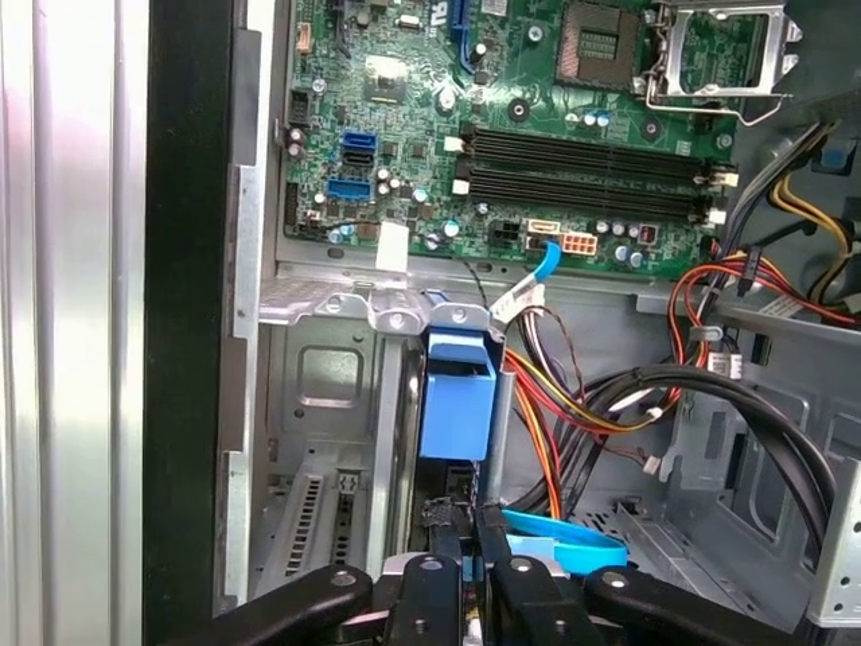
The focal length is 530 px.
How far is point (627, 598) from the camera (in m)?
0.100
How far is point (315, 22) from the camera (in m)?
0.278
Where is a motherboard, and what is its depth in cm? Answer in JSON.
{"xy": [491, 127], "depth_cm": 29.4}
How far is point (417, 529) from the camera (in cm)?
17.9
